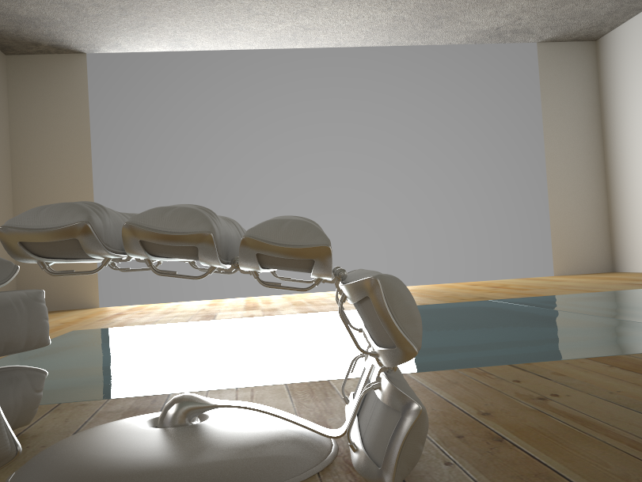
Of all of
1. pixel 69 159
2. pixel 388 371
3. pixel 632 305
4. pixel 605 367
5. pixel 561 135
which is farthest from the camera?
pixel 561 135

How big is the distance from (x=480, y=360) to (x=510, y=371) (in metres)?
0.22

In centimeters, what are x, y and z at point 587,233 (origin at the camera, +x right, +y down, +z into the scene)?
(279, -7, 727)

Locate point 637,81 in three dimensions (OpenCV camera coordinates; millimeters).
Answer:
(3027, -1520, 6630)

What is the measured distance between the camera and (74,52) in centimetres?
675

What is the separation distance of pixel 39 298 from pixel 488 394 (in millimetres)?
992

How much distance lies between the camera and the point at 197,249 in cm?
97

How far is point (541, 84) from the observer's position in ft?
23.9

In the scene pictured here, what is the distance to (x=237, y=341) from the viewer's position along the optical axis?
118 inches

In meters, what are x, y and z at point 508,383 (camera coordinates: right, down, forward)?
(0.45, 0.34, 1.68)

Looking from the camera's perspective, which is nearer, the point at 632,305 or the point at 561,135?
the point at 632,305

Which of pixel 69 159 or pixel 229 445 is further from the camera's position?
pixel 69 159

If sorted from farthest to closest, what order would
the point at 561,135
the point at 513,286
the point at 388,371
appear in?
the point at 561,135, the point at 513,286, the point at 388,371

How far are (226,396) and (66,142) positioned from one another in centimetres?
560

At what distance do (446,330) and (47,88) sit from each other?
529cm

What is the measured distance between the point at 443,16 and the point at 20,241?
5920 millimetres

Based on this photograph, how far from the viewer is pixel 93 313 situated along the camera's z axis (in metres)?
5.78

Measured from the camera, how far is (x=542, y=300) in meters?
4.14

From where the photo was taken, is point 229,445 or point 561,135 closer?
point 229,445

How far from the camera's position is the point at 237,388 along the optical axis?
6.13 feet

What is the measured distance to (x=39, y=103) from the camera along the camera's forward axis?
22.1ft

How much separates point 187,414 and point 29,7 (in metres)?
5.28

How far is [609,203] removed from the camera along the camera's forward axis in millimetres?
7291
